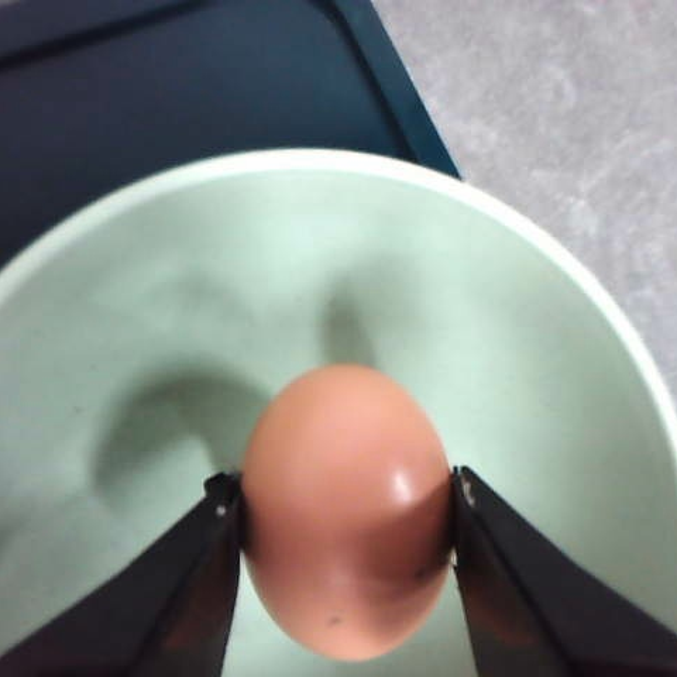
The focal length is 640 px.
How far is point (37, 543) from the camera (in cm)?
12.9
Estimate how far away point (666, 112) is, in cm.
21.0
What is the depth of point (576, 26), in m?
0.204
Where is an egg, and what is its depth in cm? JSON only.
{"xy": [346, 476], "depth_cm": 10.9}
